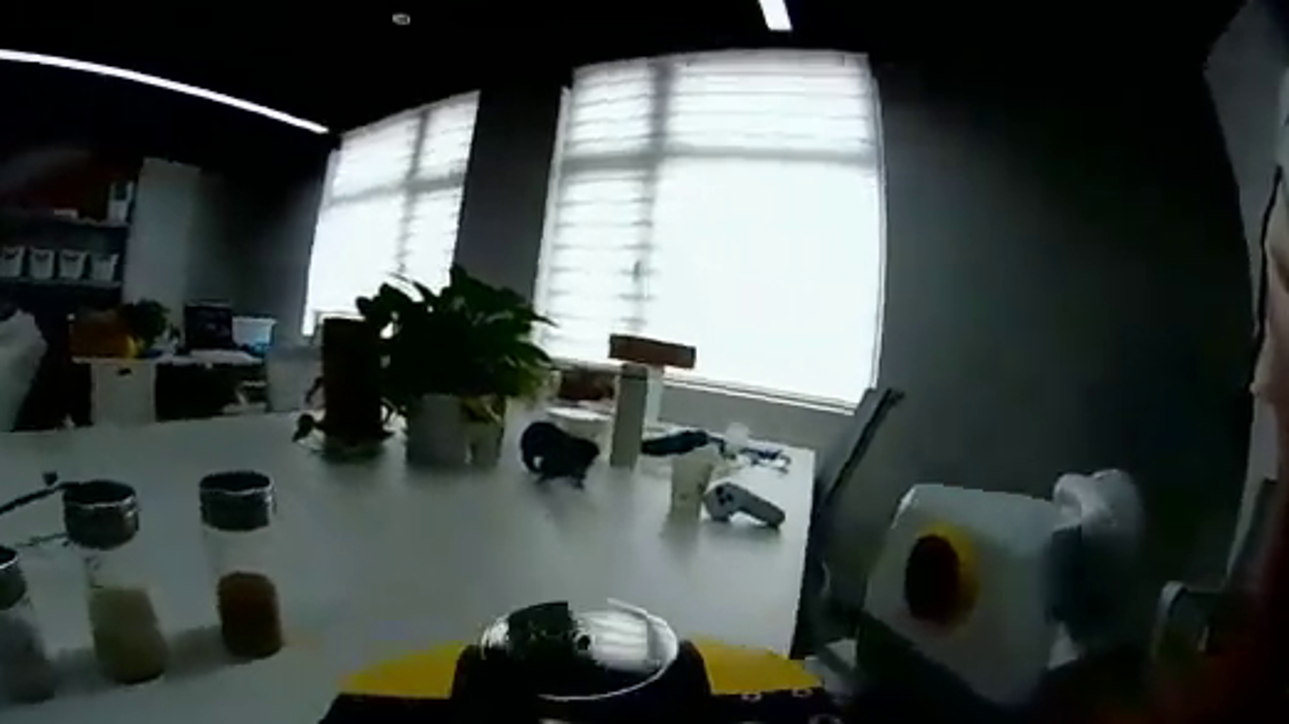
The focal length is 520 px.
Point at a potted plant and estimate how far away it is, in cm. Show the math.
Position in the image: (460, 354)
Endpoints: (444, 288), (493, 462)
Size in pixels = sqrt((493 - 444)^2 + (462 - 288)^2) = 181 px
Physical size: about 33.8 cm
Depth = focal length * physical size / size in pixels = 520 * 33.8 / 181 = 97.1 cm
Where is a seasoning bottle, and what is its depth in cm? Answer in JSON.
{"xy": [235, 497], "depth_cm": 26.5}
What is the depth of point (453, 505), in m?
0.705
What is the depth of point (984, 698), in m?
0.084
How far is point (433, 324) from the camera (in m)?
0.890
